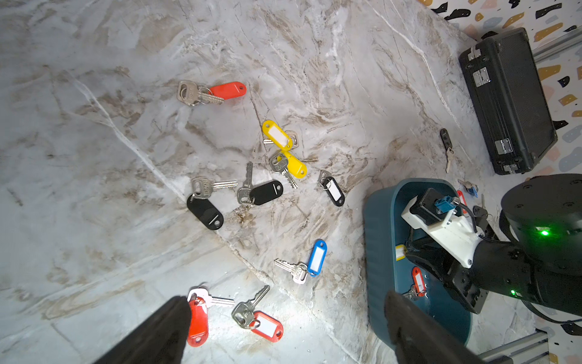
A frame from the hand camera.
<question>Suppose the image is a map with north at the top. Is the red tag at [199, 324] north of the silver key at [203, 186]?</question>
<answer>no</answer>
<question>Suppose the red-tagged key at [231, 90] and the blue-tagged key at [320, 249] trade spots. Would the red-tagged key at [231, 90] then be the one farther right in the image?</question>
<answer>yes</answer>
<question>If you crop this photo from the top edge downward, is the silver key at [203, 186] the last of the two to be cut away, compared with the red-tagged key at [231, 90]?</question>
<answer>yes</answer>
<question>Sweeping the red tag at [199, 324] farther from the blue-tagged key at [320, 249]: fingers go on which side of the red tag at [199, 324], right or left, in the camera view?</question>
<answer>right</answer>
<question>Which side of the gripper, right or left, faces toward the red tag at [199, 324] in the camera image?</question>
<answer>left</answer>
